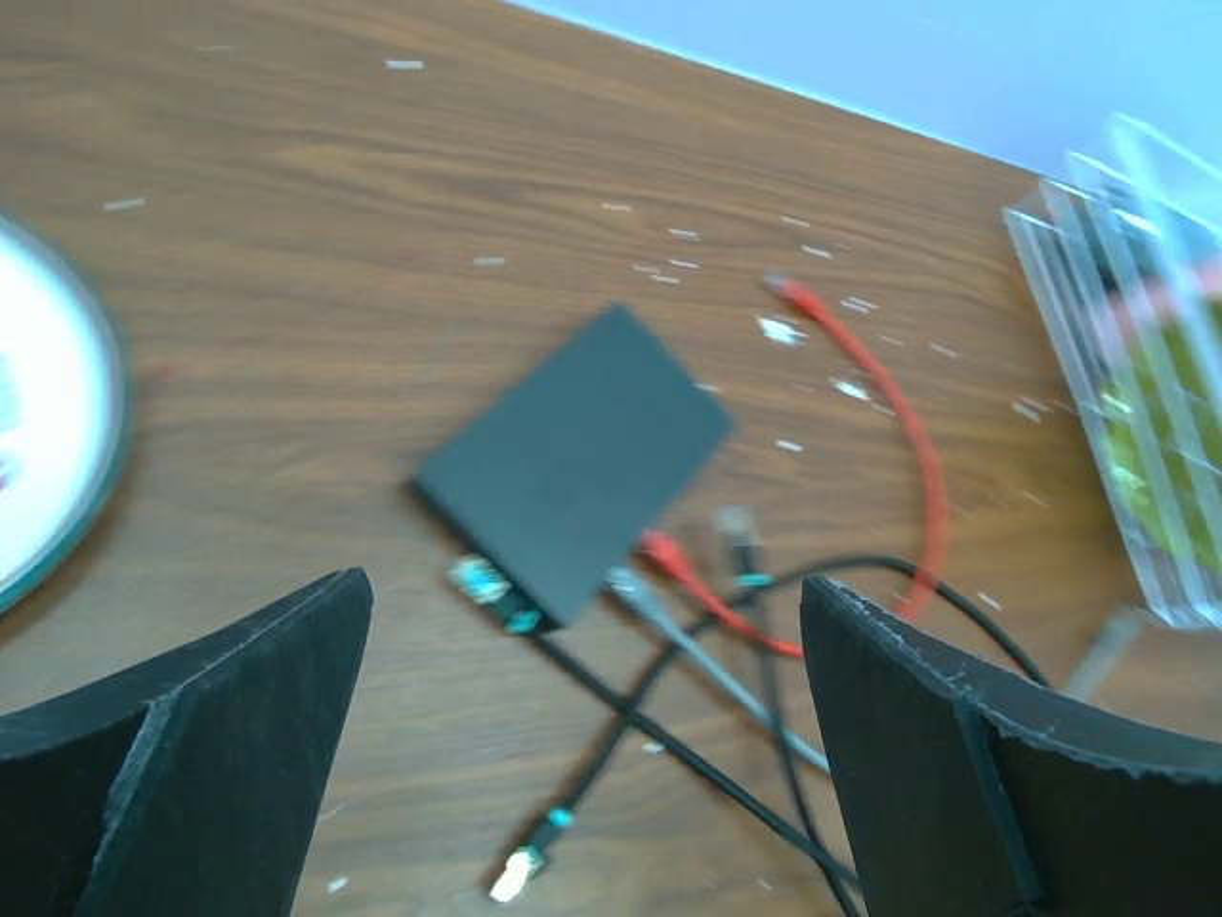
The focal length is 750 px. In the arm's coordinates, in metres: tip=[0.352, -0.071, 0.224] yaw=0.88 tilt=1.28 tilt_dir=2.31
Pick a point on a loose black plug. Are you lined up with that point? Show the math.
Loose black plug: at (516, 870)
Where the gripper would land if it went straight down: (398, 693)
Offset right in the image ≈ 0.057 m
Offset up in the image ≈ -0.071 m
Image right, in the arm's axes = (cos(yaw), sin(yaw)) = (cos(0.88), sin(0.88)) = (0.637, 0.771)
Image up, in the arm's axes = (-sin(yaw), cos(yaw)) = (-0.771, 0.637)
Move = offset right * image right + offset up * image up = 0.057 * (0.637, 0.771) + (-0.071) * (-0.771, 0.637) = (0.091, -0.001) m
Target = tip + move = (0.352, -0.071) + (0.091, -0.001) = (0.443, -0.072) m
Length of the move = sqrt(0.091^2 + (-0.001)^2) = 0.091 m
Lined up (within 0.02 m)? 0.091 >= 0.02, so no
